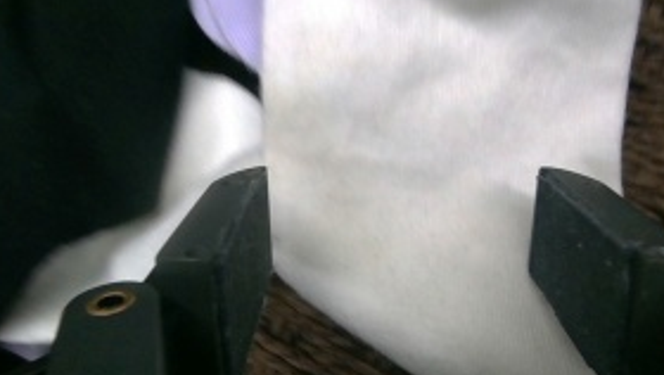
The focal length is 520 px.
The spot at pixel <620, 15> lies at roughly 4 inches from the camera.
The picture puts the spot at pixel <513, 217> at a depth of 4 inches.
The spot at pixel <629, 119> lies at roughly 4 inches from the camera.
